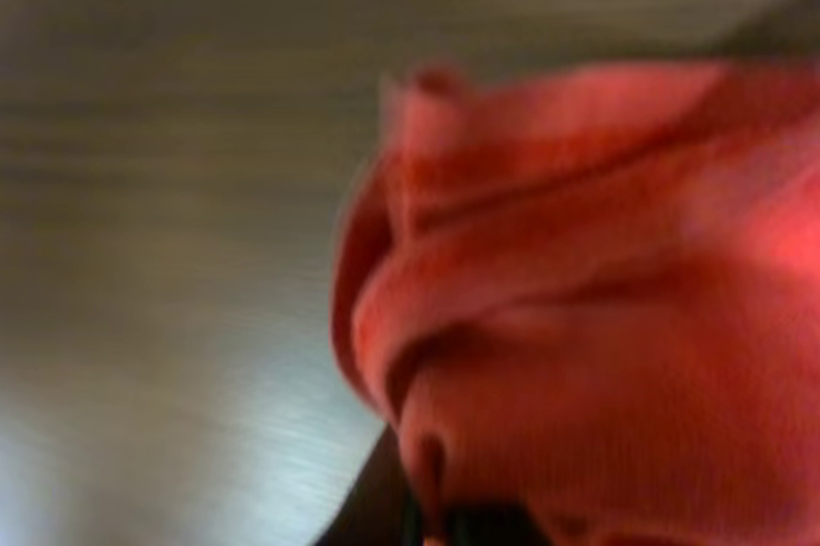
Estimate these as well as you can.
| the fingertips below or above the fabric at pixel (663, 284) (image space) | below |
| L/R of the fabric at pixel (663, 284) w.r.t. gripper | right |
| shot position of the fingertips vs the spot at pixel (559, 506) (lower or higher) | higher |
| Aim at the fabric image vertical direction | up |
